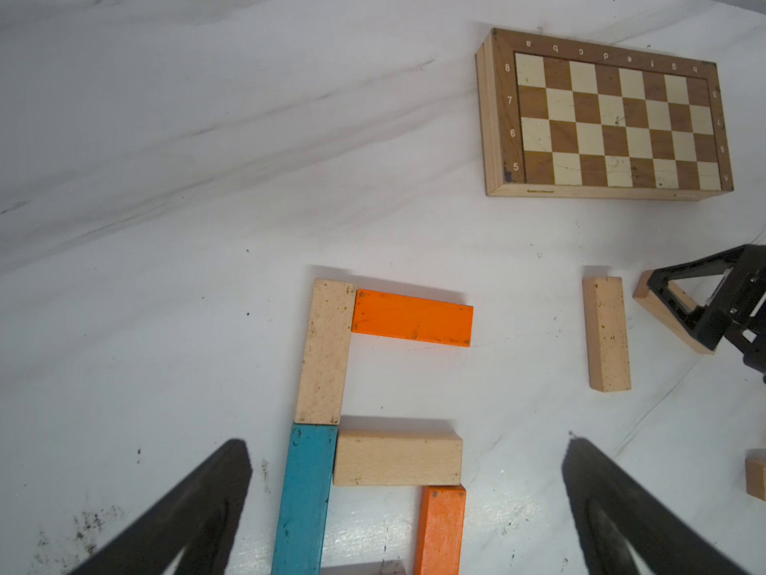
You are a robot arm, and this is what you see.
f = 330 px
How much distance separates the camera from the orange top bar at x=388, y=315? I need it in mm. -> ~236 millimeters
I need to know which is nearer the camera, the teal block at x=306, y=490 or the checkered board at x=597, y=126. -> The teal block
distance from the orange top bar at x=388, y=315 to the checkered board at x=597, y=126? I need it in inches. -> ~9.0 inches
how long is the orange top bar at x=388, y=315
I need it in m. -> ~0.088 meters
